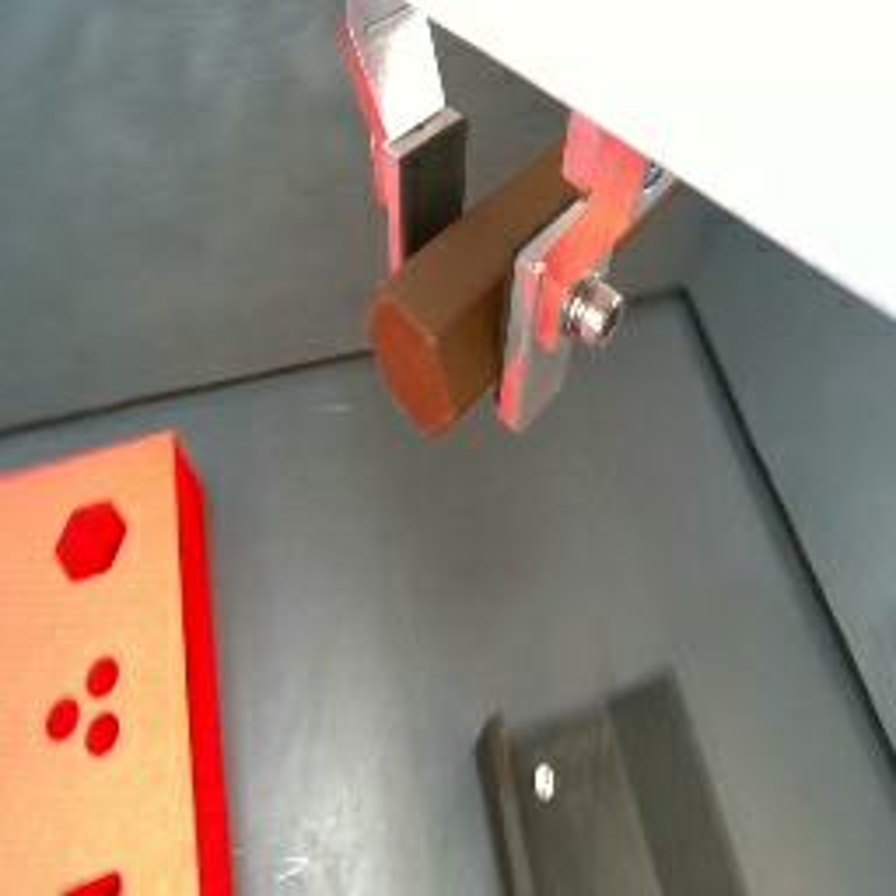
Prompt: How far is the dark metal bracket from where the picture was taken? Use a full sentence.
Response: In camera coordinates, the dark metal bracket has a depth of 28.7 centimeters.

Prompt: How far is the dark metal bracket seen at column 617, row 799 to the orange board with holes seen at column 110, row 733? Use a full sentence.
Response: The distance of the dark metal bracket seen at column 617, row 799 from the orange board with holes seen at column 110, row 733 is about 25.5 centimeters.

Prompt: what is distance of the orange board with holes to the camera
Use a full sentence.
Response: The camera sees the orange board with holes at a depth of 25.8 centimeters.

